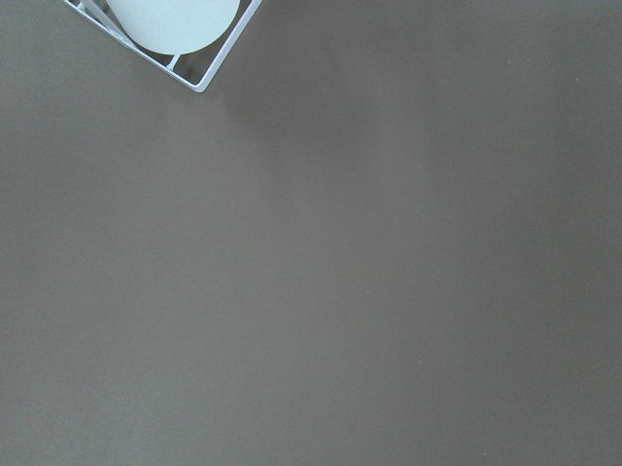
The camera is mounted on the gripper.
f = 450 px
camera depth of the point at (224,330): 0.355 m.
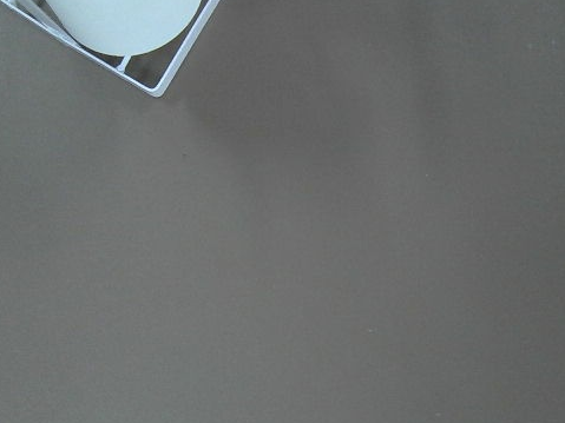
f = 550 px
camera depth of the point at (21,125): 0.357 m.
